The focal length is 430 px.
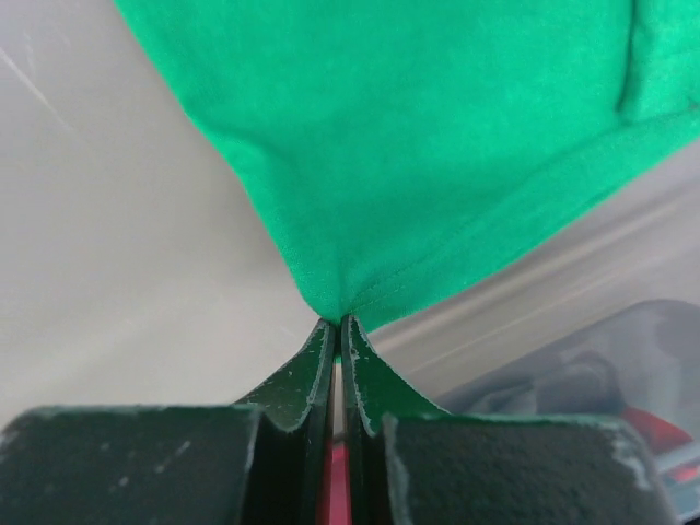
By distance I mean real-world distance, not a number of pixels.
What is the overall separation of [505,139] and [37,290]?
0.607ft

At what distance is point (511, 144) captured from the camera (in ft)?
0.523

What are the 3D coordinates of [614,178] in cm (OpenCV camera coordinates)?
(10.5, -3.5, 16.8)

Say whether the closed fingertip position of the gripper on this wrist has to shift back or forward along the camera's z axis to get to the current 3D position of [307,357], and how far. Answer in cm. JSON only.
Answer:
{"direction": "back", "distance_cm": 4.5}

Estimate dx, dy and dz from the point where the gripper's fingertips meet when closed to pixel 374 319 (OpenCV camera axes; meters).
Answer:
(0.014, 0.003, 0.034)

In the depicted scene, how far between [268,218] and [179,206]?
0.032 metres

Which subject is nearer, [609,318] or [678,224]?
[678,224]

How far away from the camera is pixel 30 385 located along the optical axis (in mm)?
183

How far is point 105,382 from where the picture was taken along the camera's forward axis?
18.9 centimetres

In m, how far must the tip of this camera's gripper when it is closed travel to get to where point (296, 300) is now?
0.040

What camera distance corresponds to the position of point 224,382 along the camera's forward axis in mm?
201

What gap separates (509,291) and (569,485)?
18.1 centimetres

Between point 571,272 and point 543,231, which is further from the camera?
point 571,272

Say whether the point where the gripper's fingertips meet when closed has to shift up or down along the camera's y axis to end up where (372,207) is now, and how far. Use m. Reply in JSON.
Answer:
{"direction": "up", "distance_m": 0.042}

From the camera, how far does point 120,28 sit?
0.123 metres

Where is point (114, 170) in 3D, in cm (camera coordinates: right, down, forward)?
(-7.9, -3.2, 14.3)

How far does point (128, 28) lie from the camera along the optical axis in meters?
0.123

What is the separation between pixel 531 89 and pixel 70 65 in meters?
0.149

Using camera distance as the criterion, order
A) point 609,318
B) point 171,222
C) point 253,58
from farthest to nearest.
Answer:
point 609,318 → point 171,222 → point 253,58

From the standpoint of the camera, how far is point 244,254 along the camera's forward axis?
168 millimetres

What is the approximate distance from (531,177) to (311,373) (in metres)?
0.123

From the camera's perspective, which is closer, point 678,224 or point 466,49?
point 466,49

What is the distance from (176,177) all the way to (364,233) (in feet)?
0.232

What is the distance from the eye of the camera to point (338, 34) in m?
0.132

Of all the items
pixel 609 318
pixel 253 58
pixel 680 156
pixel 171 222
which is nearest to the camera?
pixel 253 58

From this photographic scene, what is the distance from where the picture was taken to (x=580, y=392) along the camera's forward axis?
253mm

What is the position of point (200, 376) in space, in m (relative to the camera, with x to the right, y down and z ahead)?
(-0.069, 0.051, 0.196)
